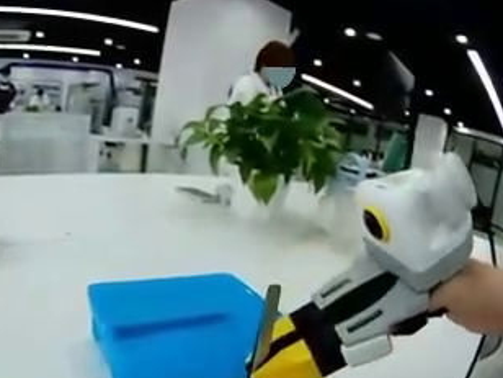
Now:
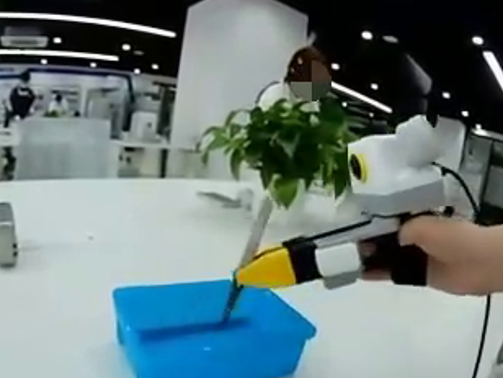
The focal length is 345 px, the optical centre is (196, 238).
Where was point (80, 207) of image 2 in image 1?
[59, 202]
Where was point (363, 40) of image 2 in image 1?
[346, 36]
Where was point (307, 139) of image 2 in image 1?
[287, 135]
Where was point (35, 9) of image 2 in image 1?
[18, 2]
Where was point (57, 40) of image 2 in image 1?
[40, 34]
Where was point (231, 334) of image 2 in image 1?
[208, 331]
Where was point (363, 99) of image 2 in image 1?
[344, 95]
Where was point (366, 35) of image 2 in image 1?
[349, 32]
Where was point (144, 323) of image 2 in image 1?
[120, 319]
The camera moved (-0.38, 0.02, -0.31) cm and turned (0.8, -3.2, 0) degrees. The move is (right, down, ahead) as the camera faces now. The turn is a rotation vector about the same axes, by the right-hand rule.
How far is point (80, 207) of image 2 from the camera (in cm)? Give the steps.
Same point in image 1: (59, 202)
Lens distortion: too large to triangulate
Estimated depth ≈ 78.8 cm
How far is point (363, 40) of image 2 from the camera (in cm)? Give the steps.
Same point in image 1: (346, 36)
Lens distortion: too large to triangulate
Estimated depth ≈ 328.3 cm
